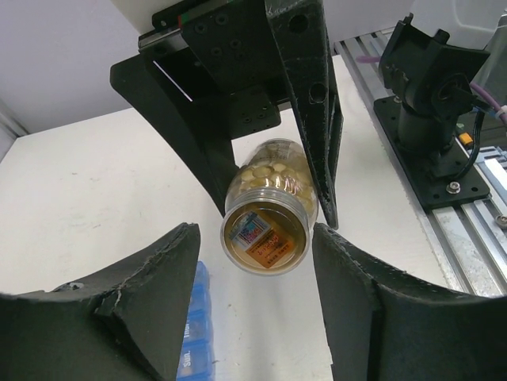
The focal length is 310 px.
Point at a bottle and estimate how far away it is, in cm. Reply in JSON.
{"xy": [272, 202], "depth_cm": 13.2}
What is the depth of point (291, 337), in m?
0.292
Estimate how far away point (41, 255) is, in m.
0.436
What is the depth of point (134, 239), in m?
0.413
